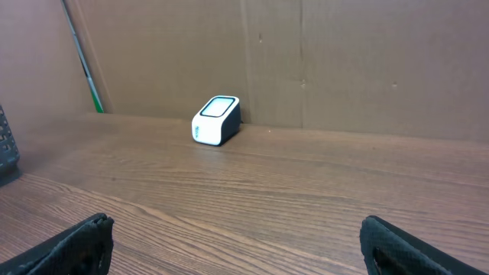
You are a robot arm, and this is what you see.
the small white scanner at pixel (216,121) width across:
12.3 cm
estimated depth of the small white scanner at pixel (216,121):
58.2 cm
